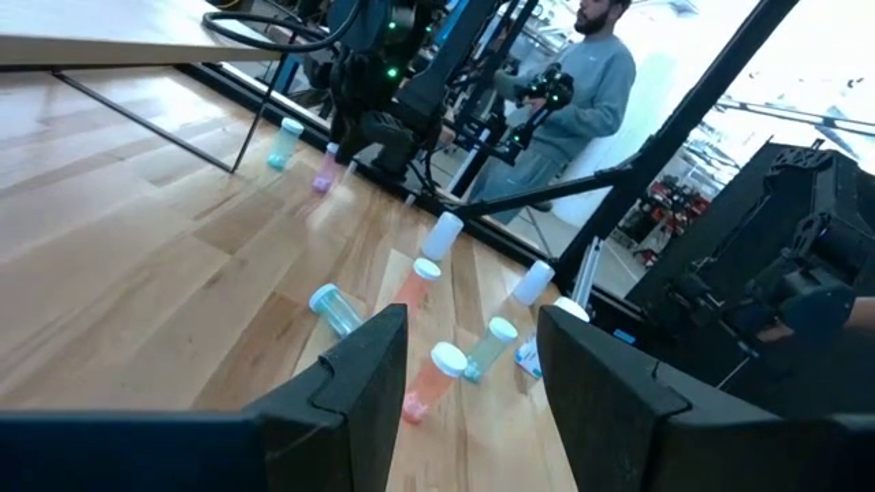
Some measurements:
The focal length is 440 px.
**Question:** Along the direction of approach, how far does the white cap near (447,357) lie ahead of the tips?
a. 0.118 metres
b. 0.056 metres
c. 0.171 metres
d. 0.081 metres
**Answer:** c

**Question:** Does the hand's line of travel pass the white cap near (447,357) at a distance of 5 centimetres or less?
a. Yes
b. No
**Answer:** b

